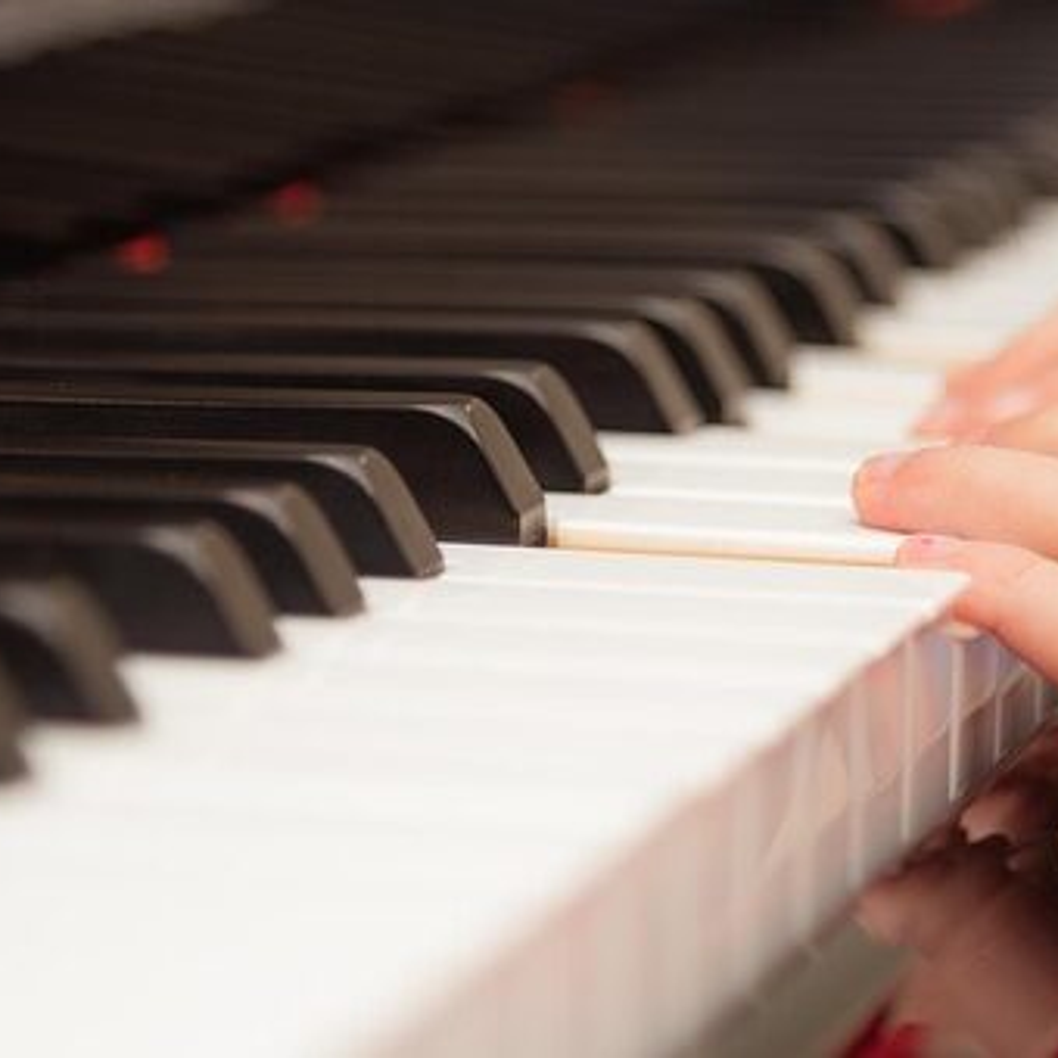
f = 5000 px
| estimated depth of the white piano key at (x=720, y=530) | 59.3cm. |
